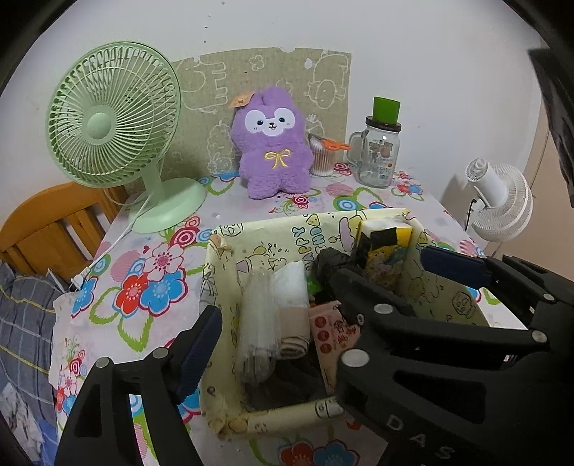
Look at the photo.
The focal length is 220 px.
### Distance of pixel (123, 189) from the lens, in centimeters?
42.0

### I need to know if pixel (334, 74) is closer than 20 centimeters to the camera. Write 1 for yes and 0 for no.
0

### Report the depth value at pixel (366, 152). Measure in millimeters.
381

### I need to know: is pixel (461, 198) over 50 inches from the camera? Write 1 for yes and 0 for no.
0

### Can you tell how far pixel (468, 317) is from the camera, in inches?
4.8

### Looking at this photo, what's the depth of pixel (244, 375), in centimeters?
12.9

